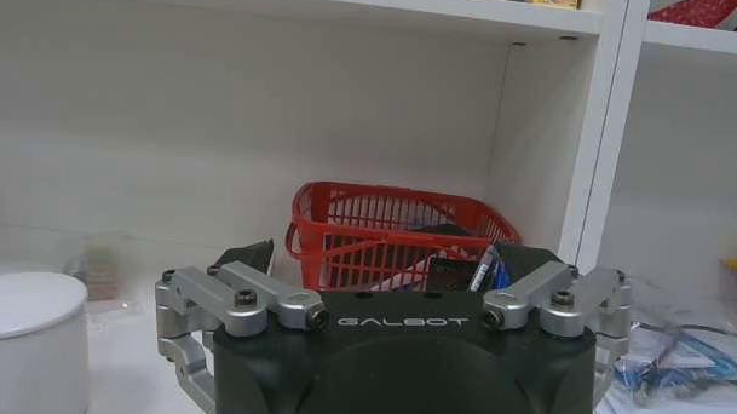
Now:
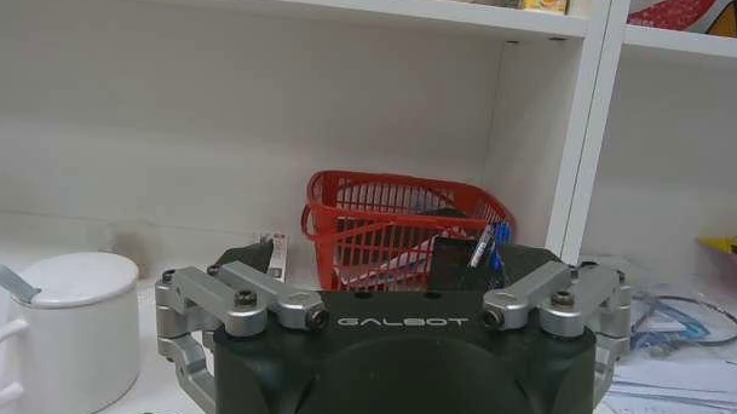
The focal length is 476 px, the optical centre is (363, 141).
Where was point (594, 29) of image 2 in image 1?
[610, 26]
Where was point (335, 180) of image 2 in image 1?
[326, 192]
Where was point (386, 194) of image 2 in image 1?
[381, 208]
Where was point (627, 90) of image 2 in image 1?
[643, 97]
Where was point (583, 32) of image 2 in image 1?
[598, 28]
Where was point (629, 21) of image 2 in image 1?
[649, 18]
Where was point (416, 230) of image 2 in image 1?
[411, 249]
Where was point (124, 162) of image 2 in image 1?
[101, 170]
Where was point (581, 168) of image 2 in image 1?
[595, 182]
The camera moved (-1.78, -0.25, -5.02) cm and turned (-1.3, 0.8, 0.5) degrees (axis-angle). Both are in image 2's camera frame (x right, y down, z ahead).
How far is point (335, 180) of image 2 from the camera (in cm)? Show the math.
In image 1: (326, 192)
Lens distortion: small
Without the rotation = (326, 192) rotated by (1.3, -0.8, -0.5) degrees = (320, 182)
Shift in x = 320 - 335 = -15 px
Pixels from centre = 320 - 363 = -43 px
Depth = (focal length * move right - pixels from centre * move ahead) / shift = (476 * (-1.78) - (-43) * (-5.02)) / (-15) = (-847.28 - 215.86) / (-15) = -1063.14 / (-15) = 70.9 cm
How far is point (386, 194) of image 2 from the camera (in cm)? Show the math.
In image 1: (381, 208)
Lens distortion: small
Without the rotation = (381, 208) rotated by (1.3, -0.8, -0.5) degrees = (375, 197)
Shift in x = 375 - 386 = -11 px
Pixels from centre = 375 - 363 = 12 px
Depth = (focal length * move right - pixels from centre * move ahead) / shift = (476 * (-1.78) - 12 * (-5.02)) / (-11) = (-847.28 - (-60.24)) / (-11) = -787.04 / (-11) = 71.5 cm
